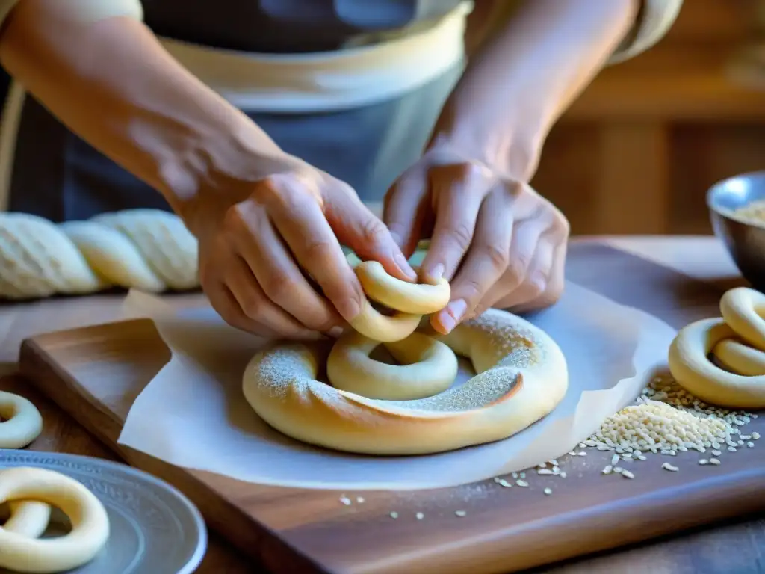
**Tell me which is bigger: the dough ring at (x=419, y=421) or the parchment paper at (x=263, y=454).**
parchment paper

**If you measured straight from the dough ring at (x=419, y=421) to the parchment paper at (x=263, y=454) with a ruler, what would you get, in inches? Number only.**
3.3

